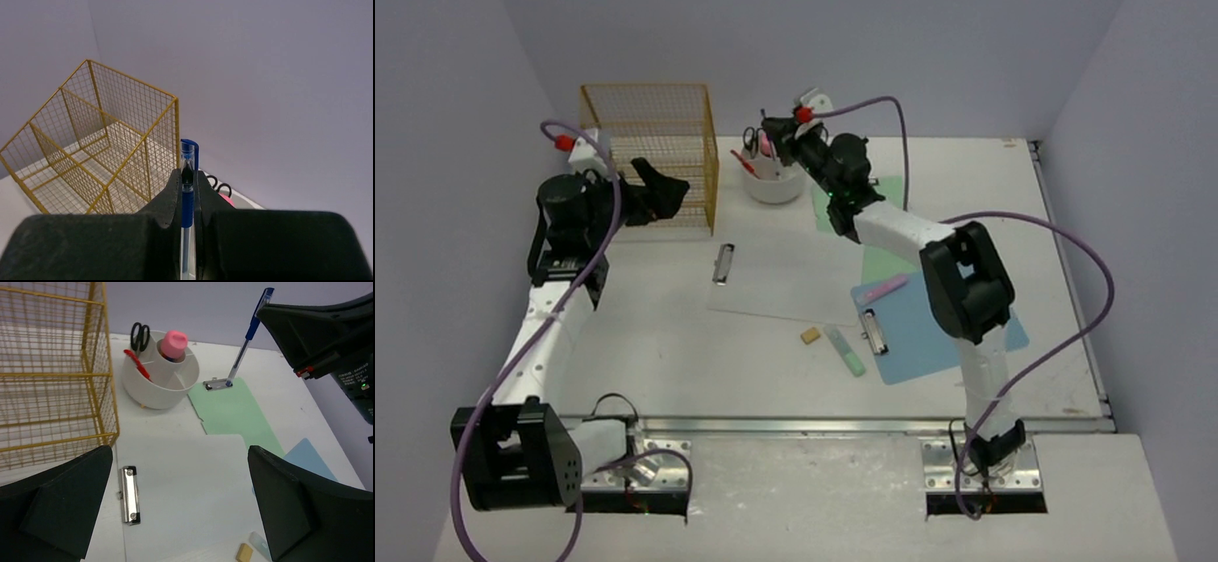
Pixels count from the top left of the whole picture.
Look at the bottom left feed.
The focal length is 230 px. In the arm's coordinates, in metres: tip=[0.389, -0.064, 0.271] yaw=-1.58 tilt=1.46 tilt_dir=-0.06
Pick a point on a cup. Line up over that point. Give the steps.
Cup: at (160, 378)
Where the gripper would land: (109, 518)
Gap right in the picture ≈ 0.041 m
Gap up in the picture ≈ 0.248 m
Picture right, in the arm's axes = (cos(yaw), sin(yaw)) = (cos(-1.58), sin(-1.58)) = (-0.009, -1.000)
Picture up, in the arm's axes = (-sin(yaw), cos(yaw)) = (1.000, -0.009)
Move = gap right × picture right + gap up × picture up = 0.041 × (-0.009, -1.000) + 0.248 × (1.000, -0.009) = (0.248, -0.043) m
New position = tip + move = (0.389, -0.064) + (0.248, -0.043) = (0.637, -0.107) m
Distance to move = √(0.248² + (-0.043)²) = 0.252 m
Lined up to begin with (within 0.02 m)? 0.252 ≥ 0.02, so no
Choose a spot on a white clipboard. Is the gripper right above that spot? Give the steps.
White clipboard: at (187, 480)
Where the gripper would land: (109, 518)
Gap right in the picture ≈ 0.135 m
Gap up in the picture ≈ 0.082 m
Picture right, in the arm's axes = (cos(yaw), sin(yaw)) = (cos(-1.58), sin(-1.58)) = (-0.009, -1.000)
Picture up, in the arm's axes = (-sin(yaw), cos(yaw)) = (1.000, -0.009)
Move = gap right × picture right + gap up × picture up = 0.135 × (-0.009, -1.000) + 0.082 × (1.000, -0.009) = (0.081, -0.136) m
New position = tip + move = (0.389, -0.064) + (0.081, -0.136) = (0.470, -0.200) m
Distance to move = √(0.081² + (-0.136)²) = 0.158 m
Lined up (within 0.02 m)? 0.158 ≥ 0.02, so no
